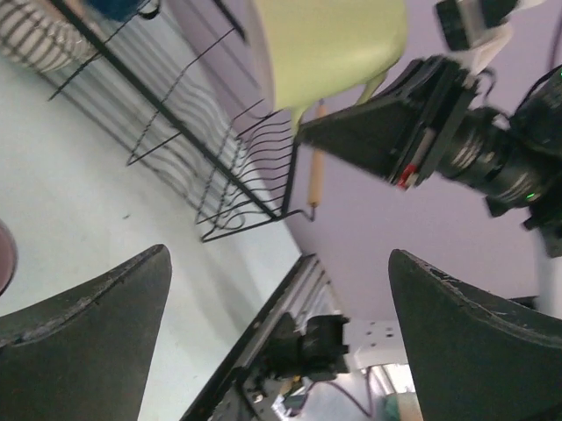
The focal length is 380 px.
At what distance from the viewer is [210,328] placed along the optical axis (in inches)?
22.00

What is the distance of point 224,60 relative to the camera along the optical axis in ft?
2.563

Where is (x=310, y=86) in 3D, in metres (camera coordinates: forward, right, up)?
(0.256, 0.020, 0.084)

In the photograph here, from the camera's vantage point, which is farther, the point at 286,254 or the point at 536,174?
the point at 286,254

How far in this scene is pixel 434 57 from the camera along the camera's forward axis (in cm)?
27.6

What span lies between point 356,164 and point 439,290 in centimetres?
20.8

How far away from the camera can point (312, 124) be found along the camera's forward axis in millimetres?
290

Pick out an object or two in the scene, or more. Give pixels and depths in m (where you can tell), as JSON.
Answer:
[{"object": "rack", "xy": [246, 180]}, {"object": "ribbed beige cup", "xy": [26, 26], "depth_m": 0.394}, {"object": "dark blue cup", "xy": [118, 8]}]

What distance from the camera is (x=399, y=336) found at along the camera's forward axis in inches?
21.07

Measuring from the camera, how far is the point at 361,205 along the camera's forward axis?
0.817 m

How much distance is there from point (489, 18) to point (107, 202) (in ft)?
1.484

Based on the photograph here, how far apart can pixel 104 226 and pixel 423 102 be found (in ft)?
1.292

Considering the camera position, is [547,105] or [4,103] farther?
[4,103]

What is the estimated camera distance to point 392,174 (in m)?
0.289

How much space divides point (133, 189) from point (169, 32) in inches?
15.03

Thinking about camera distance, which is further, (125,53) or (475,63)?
(125,53)

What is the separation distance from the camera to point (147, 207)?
54.2 cm

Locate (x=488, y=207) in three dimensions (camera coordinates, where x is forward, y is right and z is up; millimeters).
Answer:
(331, 184, 3)
